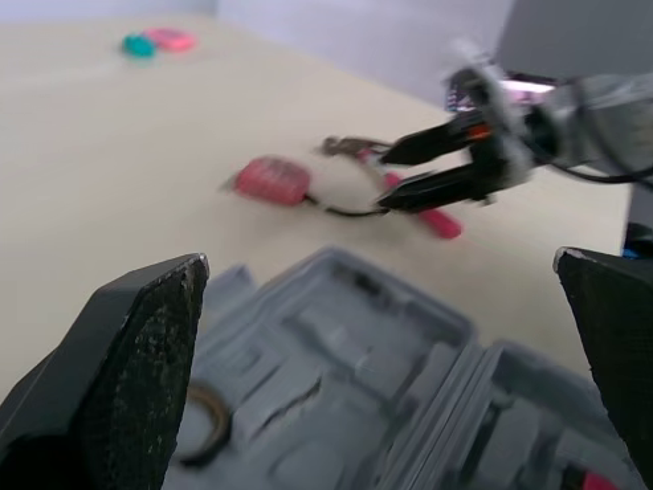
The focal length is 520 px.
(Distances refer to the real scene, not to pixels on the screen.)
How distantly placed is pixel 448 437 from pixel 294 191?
23.2cm

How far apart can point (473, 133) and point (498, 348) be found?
149 millimetres

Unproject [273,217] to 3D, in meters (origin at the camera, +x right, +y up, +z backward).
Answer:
(-0.041, 0.021, -0.405)

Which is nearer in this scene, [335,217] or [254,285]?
[254,285]

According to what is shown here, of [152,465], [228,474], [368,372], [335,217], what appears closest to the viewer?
[152,465]

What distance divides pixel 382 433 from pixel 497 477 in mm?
57

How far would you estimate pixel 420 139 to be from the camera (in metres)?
0.411

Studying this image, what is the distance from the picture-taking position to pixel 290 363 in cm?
27.5

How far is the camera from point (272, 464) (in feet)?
0.757

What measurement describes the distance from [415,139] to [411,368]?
0.198 meters

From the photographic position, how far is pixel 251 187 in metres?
0.425

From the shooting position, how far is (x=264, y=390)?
0.846ft

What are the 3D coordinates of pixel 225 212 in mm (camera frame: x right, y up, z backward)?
(-77, 25, -398)

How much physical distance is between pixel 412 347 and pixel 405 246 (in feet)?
0.393

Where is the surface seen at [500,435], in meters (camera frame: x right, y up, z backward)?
(0.088, -0.096, -0.266)

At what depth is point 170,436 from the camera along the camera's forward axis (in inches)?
3.24

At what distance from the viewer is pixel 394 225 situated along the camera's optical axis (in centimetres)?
43.3

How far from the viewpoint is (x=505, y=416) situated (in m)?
0.277

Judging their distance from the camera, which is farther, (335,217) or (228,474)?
(335,217)

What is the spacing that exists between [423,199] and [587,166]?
0.123m

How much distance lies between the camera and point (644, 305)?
0.076m

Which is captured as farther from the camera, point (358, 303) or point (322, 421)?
point (358, 303)

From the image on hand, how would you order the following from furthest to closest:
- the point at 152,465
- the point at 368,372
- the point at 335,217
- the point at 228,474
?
the point at 335,217 → the point at 368,372 → the point at 228,474 → the point at 152,465
